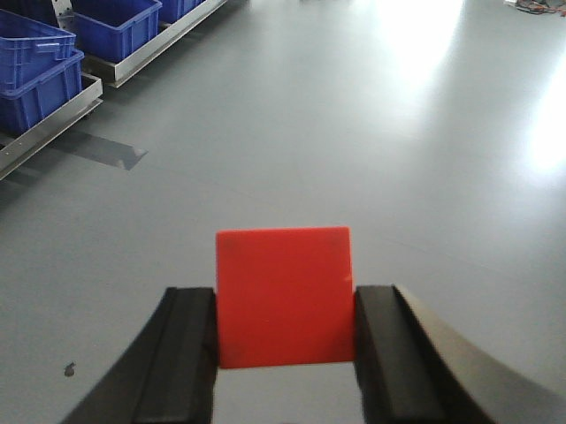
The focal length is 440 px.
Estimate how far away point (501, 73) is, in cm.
238.1
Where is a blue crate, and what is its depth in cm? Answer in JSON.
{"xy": [112, 28], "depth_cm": 172.1}
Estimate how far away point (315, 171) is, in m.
1.698
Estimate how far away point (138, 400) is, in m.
0.083
